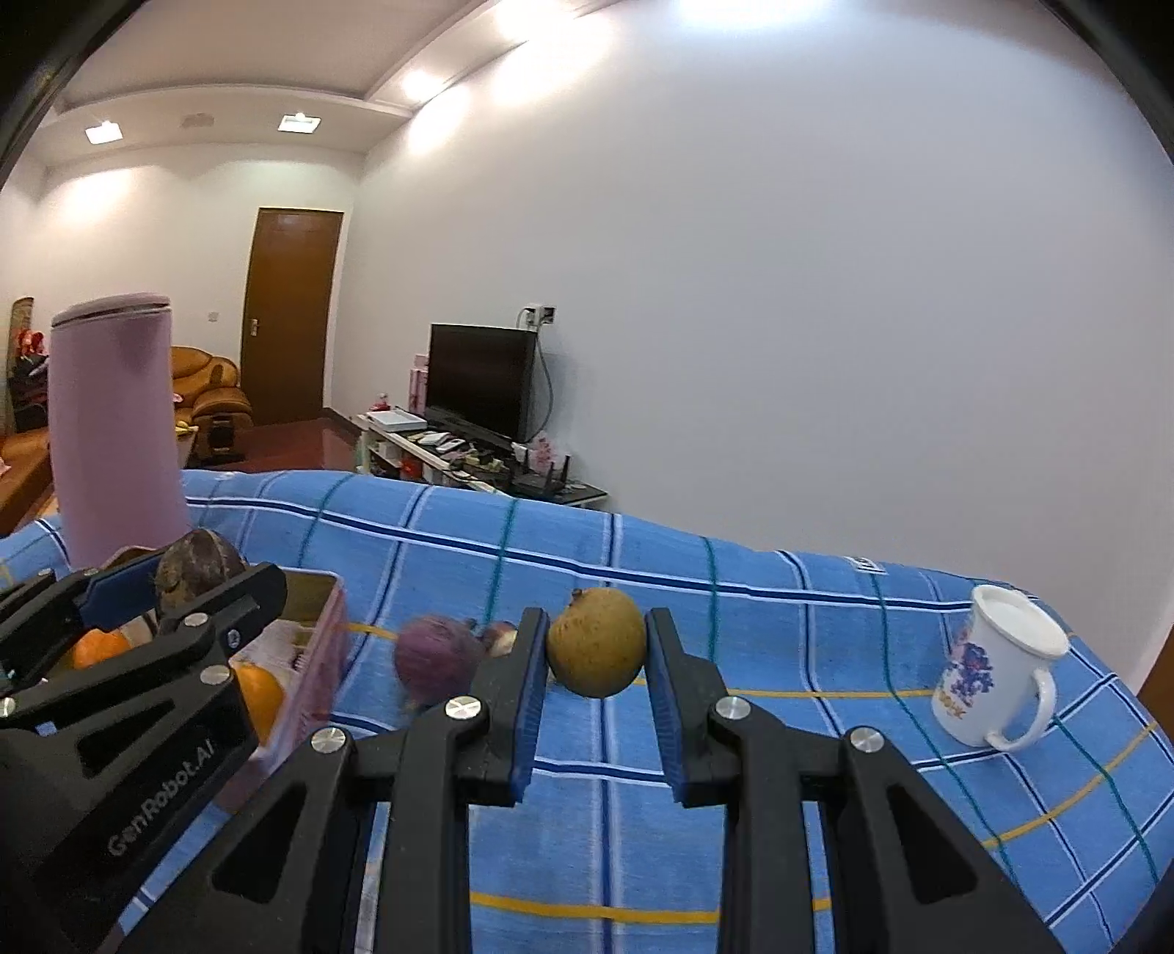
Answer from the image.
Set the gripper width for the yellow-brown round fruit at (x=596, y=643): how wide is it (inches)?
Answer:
about 1.0 inches
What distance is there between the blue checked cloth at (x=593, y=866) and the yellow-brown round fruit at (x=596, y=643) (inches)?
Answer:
about 5.1 inches
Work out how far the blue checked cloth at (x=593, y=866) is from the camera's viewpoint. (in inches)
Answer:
about 5.8 inches
